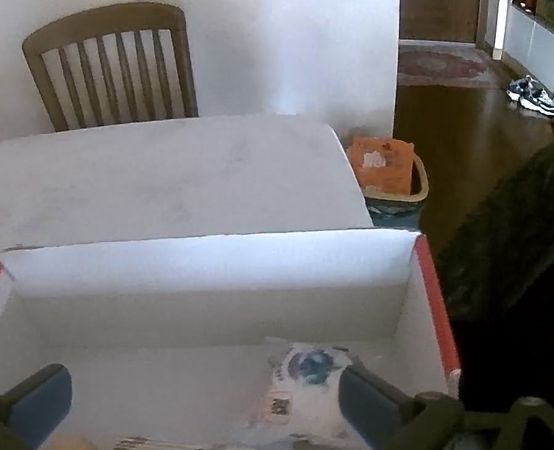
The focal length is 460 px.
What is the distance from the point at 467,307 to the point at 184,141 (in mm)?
439

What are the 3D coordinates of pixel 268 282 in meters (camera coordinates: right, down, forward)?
(-0.005, 0.036, 0.286)

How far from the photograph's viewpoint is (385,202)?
1193 mm

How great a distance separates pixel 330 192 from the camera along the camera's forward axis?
0.463 metres

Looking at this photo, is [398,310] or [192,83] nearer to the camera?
[398,310]

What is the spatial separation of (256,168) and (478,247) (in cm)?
34.5

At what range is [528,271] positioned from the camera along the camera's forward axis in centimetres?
50.6

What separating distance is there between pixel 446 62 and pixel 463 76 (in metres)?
0.190

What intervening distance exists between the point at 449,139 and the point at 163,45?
1378 millimetres

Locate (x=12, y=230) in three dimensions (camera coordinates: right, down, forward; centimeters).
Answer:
(-28.9, 0.2, 44.5)

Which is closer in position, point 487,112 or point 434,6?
point 487,112

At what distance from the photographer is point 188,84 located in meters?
1.135

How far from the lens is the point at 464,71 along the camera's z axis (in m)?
2.466

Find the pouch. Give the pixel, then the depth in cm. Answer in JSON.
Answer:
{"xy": [304, 385], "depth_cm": 24.7}

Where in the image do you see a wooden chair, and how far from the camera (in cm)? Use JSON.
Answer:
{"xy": [112, 70], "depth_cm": 116.4}

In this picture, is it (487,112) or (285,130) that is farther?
(487,112)

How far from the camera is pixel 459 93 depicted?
2.291 m

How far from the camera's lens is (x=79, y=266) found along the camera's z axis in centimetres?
27.3

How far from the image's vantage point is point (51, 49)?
105.4 centimetres
